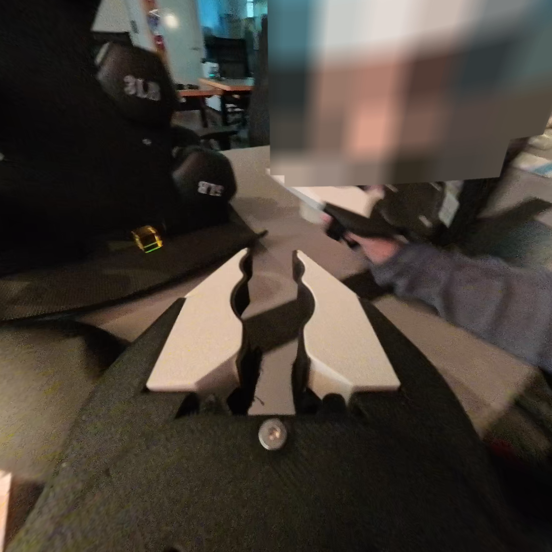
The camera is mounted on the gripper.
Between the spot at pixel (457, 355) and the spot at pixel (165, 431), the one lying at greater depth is the spot at pixel (457, 355).
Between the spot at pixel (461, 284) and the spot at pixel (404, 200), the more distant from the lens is the spot at pixel (461, 284).
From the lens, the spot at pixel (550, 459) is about 12.8 inches away.
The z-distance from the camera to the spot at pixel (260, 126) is 42.0 inches.
